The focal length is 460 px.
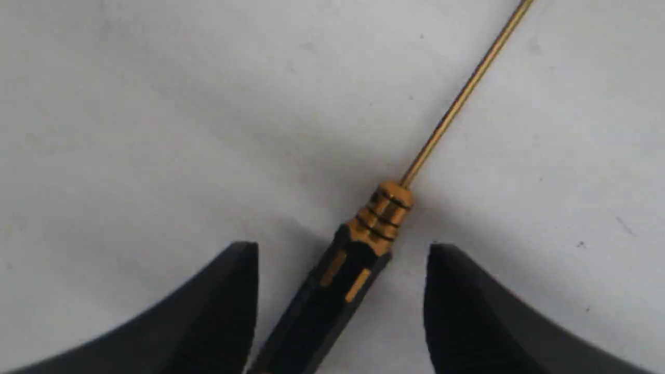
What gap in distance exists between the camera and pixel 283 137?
152 millimetres

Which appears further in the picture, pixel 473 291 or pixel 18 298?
pixel 18 298

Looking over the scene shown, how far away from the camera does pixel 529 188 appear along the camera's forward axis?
14.4cm

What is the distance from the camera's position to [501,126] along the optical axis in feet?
0.468

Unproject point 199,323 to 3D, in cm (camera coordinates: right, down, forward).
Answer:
(-2.2, 2.4, 7.7)

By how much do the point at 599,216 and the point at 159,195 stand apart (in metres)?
0.141

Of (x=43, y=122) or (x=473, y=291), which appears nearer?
(x=473, y=291)

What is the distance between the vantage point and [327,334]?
14.3 cm

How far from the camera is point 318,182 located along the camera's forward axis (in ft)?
0.499

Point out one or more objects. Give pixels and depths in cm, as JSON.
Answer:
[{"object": "screwdriver", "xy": [358, 259], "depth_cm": 14.0}]

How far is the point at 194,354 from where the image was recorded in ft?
0.240

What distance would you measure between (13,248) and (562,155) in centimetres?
19.0

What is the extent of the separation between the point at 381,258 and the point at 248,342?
0.047 m

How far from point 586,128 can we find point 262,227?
4.16 inches

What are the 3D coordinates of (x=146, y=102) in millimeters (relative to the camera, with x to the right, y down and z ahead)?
(-62, -25, 156)

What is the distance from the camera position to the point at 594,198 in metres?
0.142

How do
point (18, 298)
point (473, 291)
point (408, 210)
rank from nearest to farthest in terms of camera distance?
1. point (473, 291)
2. point (408, 210)
3. point (18, 298)

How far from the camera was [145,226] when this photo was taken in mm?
162
